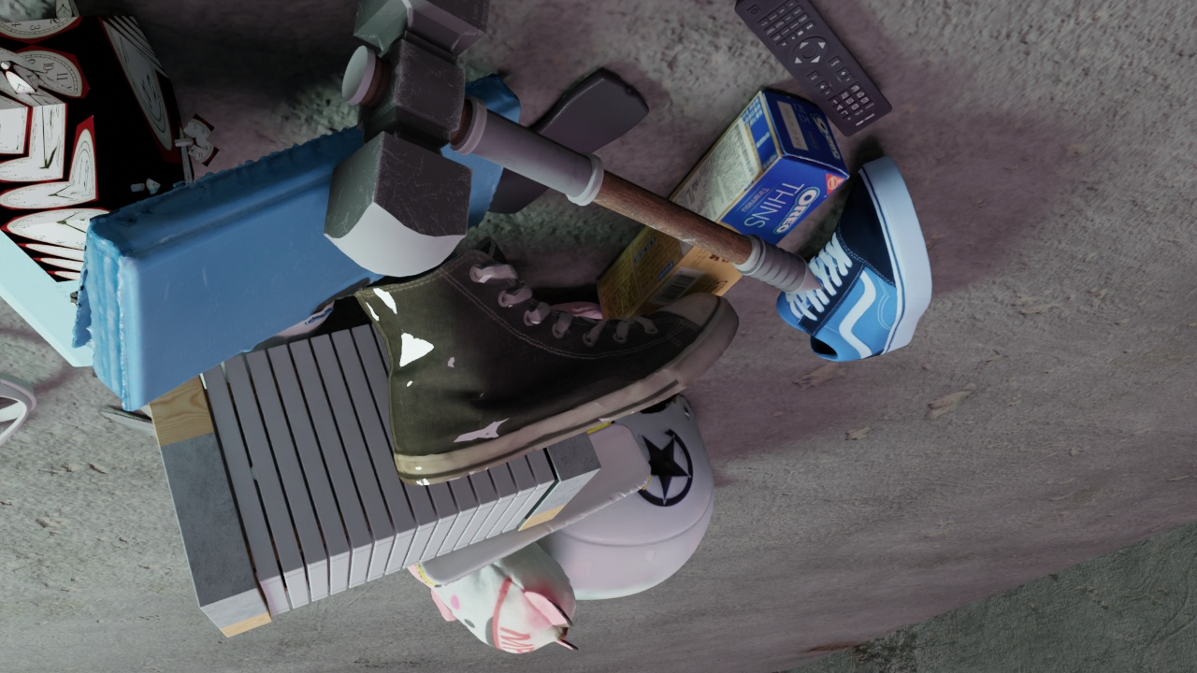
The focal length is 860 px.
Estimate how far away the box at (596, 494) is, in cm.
70.7
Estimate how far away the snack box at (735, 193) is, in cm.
57.1
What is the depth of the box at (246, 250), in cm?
40.2
